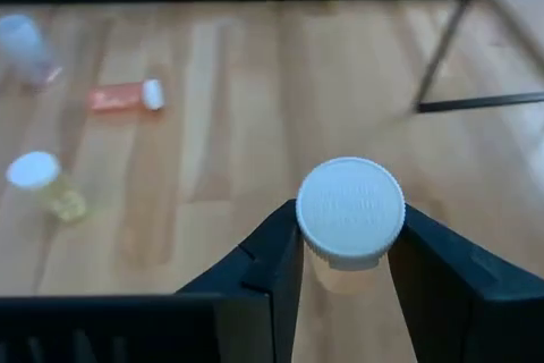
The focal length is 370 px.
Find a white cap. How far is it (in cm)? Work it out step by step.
Pixel: (351, 212)
Endpoints: (308, 173), (390, 247)
Size in pixels = √((390 - 308)² + (247 - 173)²) = 110 px
True size ≈ 2.7 cm
Depth = focal length · true size / size in pixels = 370 · 2.7 / 110 = 9.1 cm
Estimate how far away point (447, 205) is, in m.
0.311
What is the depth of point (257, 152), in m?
0.327
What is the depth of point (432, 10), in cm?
48.1
